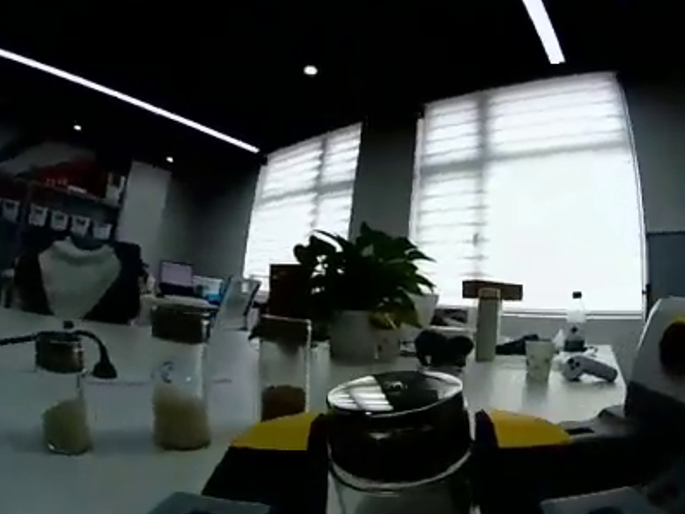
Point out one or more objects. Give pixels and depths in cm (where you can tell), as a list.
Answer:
- bright windows (532, 188)
- bottle (397, 473): 9.0 cm
- potted plant (359, 292): 95.2 cm

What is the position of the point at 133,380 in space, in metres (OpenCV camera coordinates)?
(-0.301, 0.169, 0.429)

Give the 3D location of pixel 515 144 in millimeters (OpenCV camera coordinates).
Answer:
(1223, -828, 2317)

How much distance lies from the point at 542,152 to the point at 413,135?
1120mm

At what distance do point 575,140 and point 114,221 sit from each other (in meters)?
5.151

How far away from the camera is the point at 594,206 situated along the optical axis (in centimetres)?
186.4

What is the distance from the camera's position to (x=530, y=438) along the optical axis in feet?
0.234

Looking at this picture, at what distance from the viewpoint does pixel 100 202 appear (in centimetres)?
397.8

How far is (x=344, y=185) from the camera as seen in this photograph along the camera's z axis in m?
3.430

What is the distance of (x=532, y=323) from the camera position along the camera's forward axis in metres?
2.000

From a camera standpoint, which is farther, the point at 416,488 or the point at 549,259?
the point at 549,259

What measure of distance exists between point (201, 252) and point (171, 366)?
5226 millimetres

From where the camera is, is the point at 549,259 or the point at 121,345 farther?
the point at 549,259

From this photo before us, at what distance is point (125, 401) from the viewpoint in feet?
1.115

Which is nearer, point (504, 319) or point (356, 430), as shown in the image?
point (356, 430)

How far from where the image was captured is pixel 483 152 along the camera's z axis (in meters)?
2.477

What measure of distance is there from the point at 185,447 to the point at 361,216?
292.9cm

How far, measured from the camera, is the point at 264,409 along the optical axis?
0.344m
